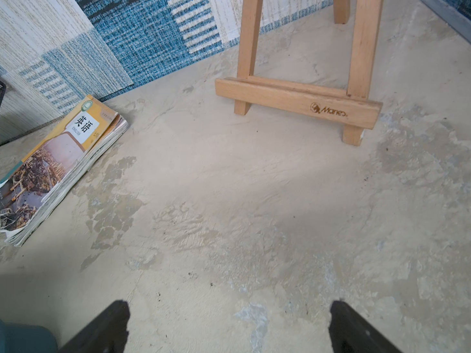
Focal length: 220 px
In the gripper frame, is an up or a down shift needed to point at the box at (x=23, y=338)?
The gripper should go down.
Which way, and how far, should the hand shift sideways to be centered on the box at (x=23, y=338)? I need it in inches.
It comes to 9in to the left.
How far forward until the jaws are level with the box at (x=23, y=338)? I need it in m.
0.08m forward.
